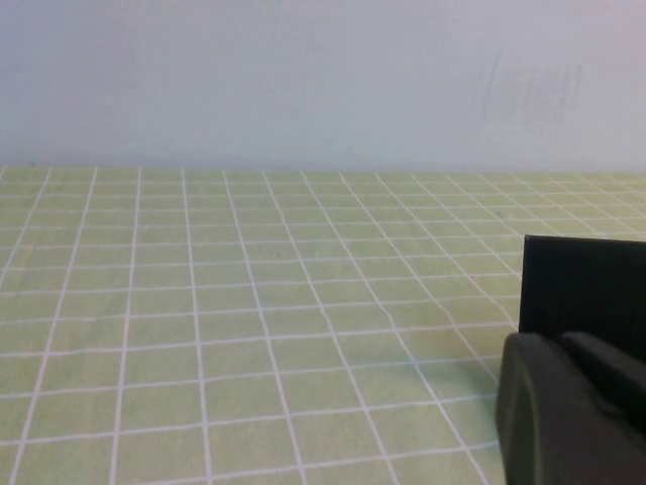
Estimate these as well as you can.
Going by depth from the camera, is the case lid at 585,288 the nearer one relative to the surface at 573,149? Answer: Yes
